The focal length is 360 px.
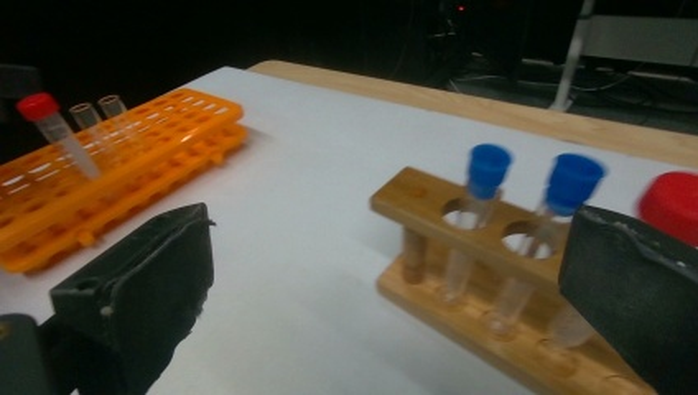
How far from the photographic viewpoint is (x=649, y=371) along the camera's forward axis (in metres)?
0.07

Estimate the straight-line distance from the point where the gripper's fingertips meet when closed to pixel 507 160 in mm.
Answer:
63

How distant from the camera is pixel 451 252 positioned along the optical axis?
0.596 ft

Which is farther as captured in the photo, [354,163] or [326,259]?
[354,163]

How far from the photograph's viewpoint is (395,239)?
27.6 cm

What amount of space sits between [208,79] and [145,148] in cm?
29.6

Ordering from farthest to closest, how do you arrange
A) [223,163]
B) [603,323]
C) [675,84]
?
[675,84]
[223,163]
[603,323]

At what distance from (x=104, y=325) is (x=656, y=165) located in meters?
0.40

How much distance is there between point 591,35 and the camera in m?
1.37

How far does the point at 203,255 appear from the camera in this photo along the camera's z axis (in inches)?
3.18

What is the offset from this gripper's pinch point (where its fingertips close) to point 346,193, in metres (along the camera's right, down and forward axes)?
(-0.010, -0.013, 0.212)

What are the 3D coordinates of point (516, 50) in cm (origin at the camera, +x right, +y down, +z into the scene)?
(71.6, -63.0, 151.0)

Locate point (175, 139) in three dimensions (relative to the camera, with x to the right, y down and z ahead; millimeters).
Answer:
(-166, -57, 343)

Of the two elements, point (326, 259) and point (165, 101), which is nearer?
point (326, 259)

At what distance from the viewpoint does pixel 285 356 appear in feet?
0.70

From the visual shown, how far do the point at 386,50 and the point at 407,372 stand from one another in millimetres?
1501

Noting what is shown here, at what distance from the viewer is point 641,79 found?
166.8 cm

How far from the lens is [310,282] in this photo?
0.25 metres

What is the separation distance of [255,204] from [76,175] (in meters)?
0.16

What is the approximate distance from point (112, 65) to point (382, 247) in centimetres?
105.8

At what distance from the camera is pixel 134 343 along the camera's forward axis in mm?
60

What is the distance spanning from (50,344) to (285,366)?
0.17 metres

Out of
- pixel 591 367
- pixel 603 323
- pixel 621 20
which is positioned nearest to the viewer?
pixel 603 323

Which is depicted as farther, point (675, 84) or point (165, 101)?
point (675, 84)

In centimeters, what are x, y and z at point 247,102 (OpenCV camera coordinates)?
(-14.0, -13.4, 50.2)

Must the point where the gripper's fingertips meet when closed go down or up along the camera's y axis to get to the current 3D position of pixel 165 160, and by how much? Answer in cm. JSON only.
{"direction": "up", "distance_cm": 4.3}

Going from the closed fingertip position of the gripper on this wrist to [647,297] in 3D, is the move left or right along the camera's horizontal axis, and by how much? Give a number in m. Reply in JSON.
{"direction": "right", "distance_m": 0.045}
